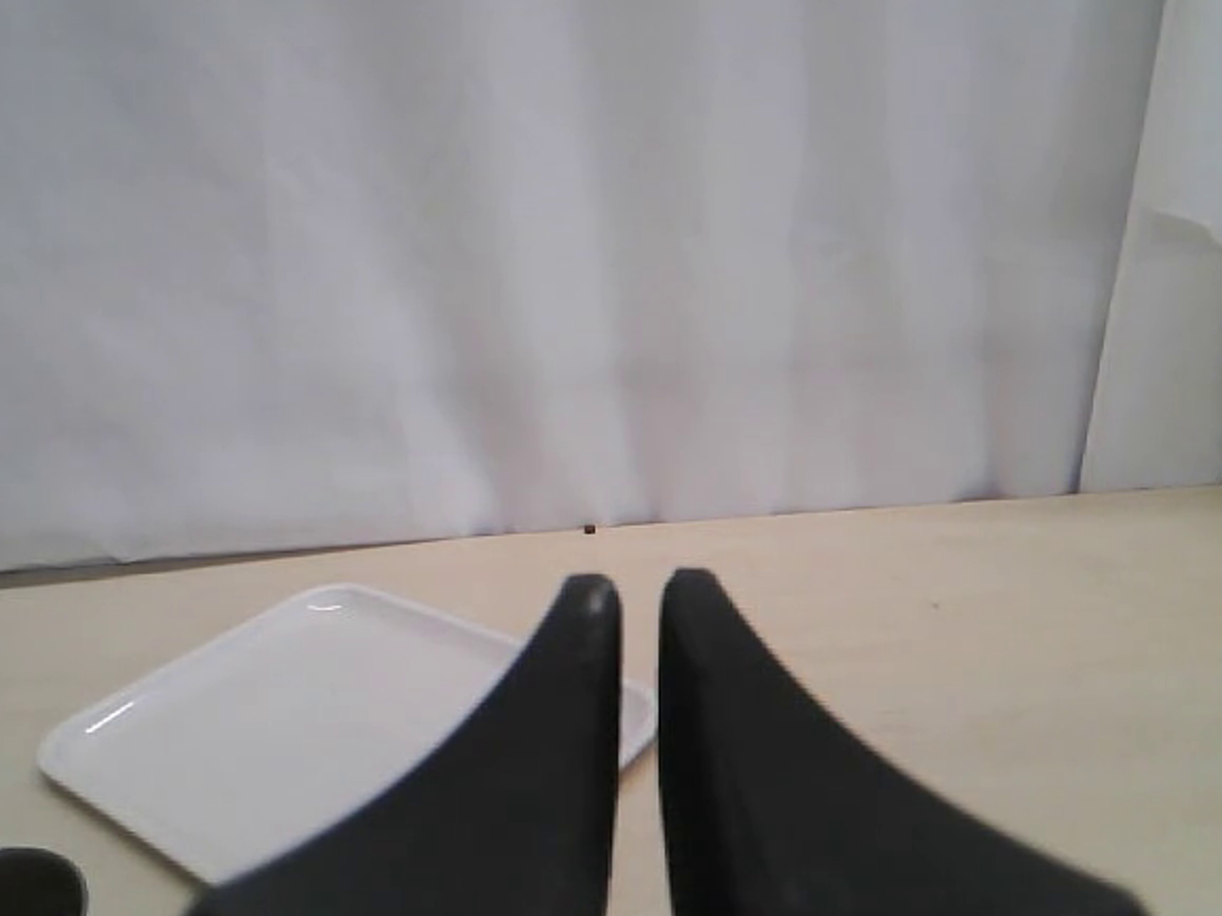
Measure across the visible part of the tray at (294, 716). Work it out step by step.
True span ~ 19.3 cm
Edges: (114, 819), (469, 623)
Apparent span = sqrt((469 - 114)**2 + (819 - 623)**2) = 406 px
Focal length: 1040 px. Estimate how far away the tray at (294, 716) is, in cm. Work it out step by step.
Distance = focal length * true span / apparent span = 1040 * 19.3 / 406 = 49.4 cm
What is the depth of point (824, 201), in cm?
64.1
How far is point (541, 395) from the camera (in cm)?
67.2
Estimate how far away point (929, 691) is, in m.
0.516
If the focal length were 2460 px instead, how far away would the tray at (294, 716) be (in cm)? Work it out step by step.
Distance = focal length * true span / apparent span = 2460 * 19.3 / 406 = 116.9 cm
